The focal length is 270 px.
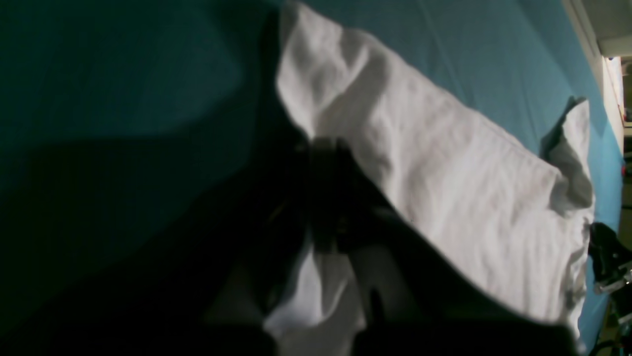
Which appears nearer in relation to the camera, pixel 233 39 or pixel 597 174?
pixel 233 39

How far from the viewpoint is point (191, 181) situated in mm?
95

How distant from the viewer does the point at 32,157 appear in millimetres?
72

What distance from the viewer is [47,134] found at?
74 mm

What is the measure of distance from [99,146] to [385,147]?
0.387ft

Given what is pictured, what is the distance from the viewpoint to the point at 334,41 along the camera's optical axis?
0.404 ft

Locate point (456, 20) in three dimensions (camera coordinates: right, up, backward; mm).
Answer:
(102, 121, -200)

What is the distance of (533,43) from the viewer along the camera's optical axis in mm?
300

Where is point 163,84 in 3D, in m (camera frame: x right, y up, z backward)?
(-0.053, 0.032, -0.090)

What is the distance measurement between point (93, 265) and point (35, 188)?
0.088ft

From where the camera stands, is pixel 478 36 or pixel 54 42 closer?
pixel 54 42

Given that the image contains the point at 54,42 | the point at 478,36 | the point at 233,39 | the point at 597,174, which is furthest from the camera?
the point at 597,174

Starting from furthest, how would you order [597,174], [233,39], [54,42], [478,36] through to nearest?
[597,174], [478,36], [233,39], [54,42]

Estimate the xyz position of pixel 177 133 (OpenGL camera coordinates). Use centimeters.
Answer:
(-5.0, 1.6, -9.3)

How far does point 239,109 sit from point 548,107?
40.3cm

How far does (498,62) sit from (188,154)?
0.278 metres

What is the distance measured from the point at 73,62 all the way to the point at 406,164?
5.76 inches

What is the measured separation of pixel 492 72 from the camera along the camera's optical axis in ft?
0.785

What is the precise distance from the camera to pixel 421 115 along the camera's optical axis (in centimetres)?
16.1

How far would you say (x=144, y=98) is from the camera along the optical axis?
0.286ft

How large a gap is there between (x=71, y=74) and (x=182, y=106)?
0.030 metres

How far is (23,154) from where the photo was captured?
72mm
